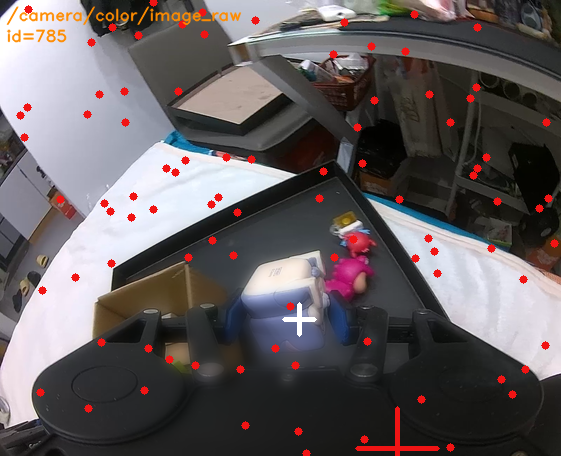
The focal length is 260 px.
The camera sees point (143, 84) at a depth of 1255 millimetres.
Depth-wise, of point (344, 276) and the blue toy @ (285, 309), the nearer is the blue toy @ (285, 309).
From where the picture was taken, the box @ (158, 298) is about 265 millimetres away.
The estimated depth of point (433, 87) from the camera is 428 millimetres.
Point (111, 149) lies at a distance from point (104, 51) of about 637 millimetres.
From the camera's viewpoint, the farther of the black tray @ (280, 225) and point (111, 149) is point (111, 149).
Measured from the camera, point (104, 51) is 943 millimetres away.
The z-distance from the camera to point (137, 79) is 1209 millimetres.
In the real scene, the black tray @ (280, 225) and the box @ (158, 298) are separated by 187 millimetres, point to point.
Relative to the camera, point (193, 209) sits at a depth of 441 millimetres.
